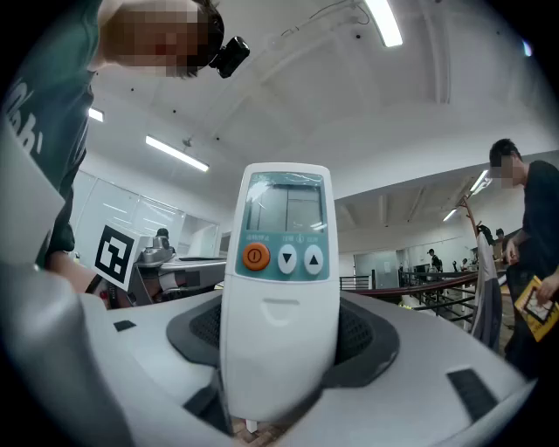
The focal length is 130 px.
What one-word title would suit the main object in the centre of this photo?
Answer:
Remote
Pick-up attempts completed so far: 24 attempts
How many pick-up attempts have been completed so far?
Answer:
So far, 24 attempts have been completed.
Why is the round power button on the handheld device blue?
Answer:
The round power button is actually orange, not blue.
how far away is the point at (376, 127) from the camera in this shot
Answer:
The camera is 1627 millimetres from the point at (376, 127).
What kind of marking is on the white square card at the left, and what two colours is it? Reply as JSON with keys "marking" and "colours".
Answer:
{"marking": "blocky square fiducial code", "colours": ["black", "white"]}
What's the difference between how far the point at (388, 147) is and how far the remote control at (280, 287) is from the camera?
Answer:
The point at (388, 147) is farther by 1392 millimetres.
